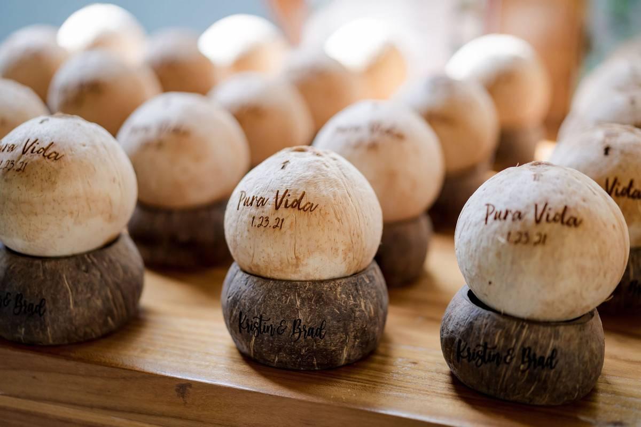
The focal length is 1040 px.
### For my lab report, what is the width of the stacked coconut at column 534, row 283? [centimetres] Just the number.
10.5

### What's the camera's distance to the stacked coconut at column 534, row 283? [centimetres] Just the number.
71.9

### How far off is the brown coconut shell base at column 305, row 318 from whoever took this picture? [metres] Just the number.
0.781

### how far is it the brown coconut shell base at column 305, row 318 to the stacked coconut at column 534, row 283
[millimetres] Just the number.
174

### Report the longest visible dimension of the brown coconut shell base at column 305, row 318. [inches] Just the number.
4.8

